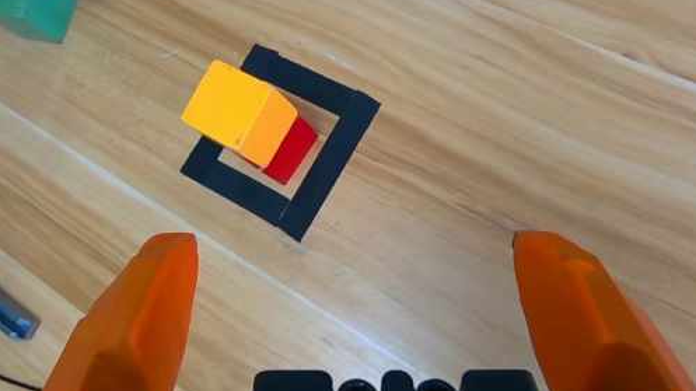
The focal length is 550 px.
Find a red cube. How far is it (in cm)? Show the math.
Pixel: (290, 147)
Edge pixels: (275, 178), (309, 124)
Size in pixels = sqrt((309 - 275)^2 + (178 - 124)^2) = 64 px
Physical size: about 3.9 cm
Distance from the camera = focal length * physical size / size in pixels = 550 * 3.9 / 64 = 33.5 cm
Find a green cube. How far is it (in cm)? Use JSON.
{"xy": [28, 2], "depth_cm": 38.7}
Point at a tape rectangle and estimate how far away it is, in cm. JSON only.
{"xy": [349, 140], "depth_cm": 35.0}
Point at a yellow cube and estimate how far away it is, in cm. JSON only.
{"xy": [240, 111], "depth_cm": 28.3}
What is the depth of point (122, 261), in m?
0.377
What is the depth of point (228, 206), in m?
0.364
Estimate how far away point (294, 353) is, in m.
0.336
